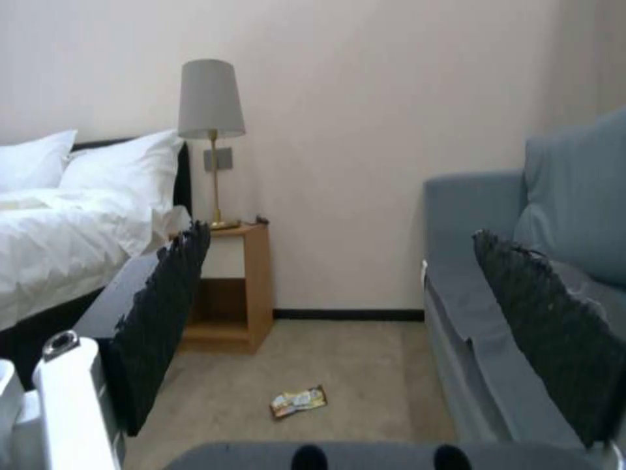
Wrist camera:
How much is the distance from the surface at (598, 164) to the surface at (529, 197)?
0.33m.
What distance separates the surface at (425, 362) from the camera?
1.32m.
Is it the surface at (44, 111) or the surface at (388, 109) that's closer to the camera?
The surface at (388, 109).
